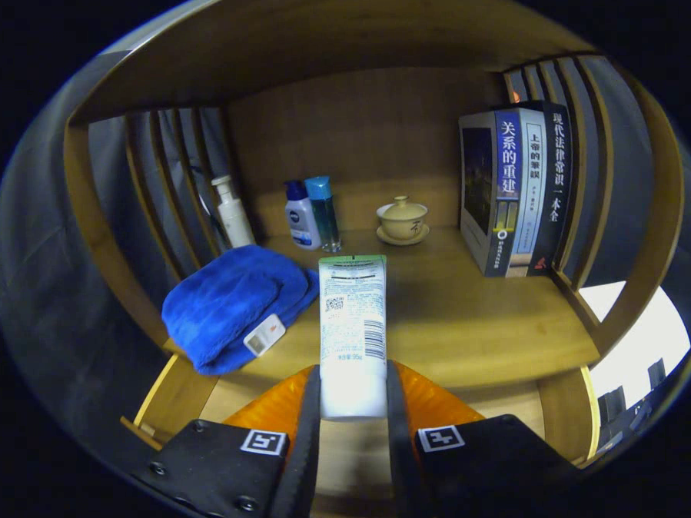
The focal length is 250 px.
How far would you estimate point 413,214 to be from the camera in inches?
15.54

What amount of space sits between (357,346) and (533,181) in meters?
0.289

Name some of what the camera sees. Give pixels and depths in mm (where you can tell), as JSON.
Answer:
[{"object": "open drawer", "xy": [177, 396], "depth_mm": 248}, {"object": "white pump bottle", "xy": [233, 211], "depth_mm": 422}, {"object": "saucer", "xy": [414, 240], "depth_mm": 420}, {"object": "folded blue towel", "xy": [235, 303], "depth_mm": 253}, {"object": "wooden countertop", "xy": [470, 320], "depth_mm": 260}, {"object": "white tube", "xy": [353, 327]}]

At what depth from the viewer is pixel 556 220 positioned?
242mm

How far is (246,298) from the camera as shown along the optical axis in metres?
0.257

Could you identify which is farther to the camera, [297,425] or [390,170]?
[390,170]

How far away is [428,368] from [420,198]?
36.6cm

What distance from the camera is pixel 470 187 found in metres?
0.361

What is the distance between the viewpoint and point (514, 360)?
193mm

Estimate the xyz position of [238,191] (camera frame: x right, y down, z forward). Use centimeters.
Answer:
(-23.0, -16.8, 49.2)

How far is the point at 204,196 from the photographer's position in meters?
0.390

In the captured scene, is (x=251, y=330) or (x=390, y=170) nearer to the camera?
(x=251, y=330)

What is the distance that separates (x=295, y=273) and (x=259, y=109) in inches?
15.76

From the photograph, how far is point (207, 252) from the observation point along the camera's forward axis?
15.70 inches

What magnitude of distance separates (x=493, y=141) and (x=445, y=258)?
0.224 meters

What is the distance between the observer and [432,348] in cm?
23.6

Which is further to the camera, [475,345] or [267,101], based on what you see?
[267,101]

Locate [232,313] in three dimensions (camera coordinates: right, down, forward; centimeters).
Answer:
(-12.0, 6.5, 24.3)
